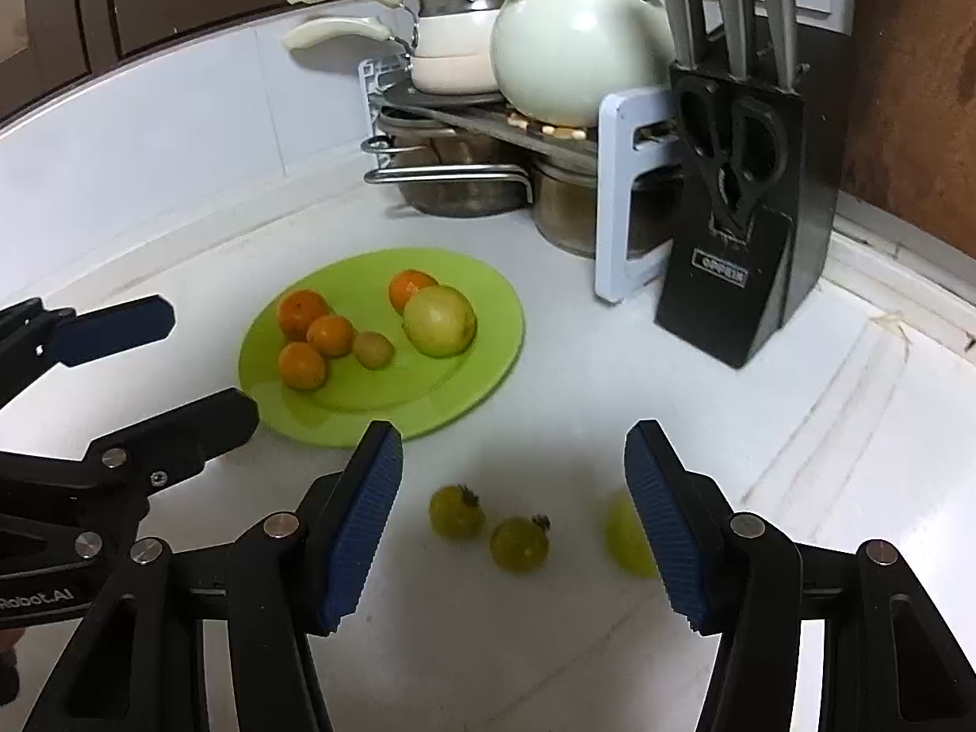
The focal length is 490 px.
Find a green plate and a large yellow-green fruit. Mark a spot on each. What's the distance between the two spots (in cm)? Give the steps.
Green plate: pixel (420, 391), depth ≈ 31.7 cm
Large yellow-green fruit: pixel (438, 320), depth ≈ 32.2 cm
Offset across the image ≈ 4.9 cm
Depth offset = 32.2 − 31.7 = 0.5 cm
Straight-line distance = √(offset across the image² + depth offset²) = √(4.9² + 0.5²) = 4.9 cm
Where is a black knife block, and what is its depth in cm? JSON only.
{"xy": [733, 287], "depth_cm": 30.2}
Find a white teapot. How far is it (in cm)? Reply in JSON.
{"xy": [579, 29], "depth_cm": 29.6}
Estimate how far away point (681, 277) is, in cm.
33.4
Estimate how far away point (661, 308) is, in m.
0.359
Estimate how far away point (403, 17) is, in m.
0.491
